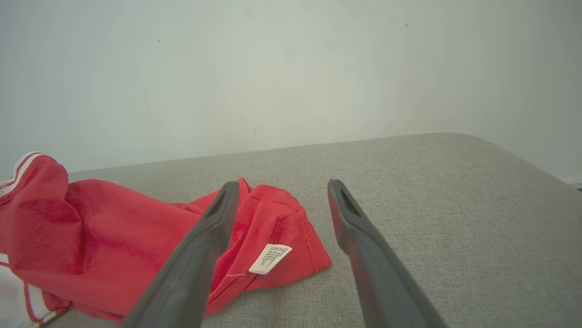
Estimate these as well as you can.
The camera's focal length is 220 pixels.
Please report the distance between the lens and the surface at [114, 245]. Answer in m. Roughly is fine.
Approx. 0.24 m
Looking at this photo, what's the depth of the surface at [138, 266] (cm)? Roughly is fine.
Approx. 22 cm
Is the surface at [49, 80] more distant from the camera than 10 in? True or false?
True
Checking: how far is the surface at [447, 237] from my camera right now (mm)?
Approx. 217 mm
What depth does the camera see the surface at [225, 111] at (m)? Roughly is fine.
Approx. 0.61 m
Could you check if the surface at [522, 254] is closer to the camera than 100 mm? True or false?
False
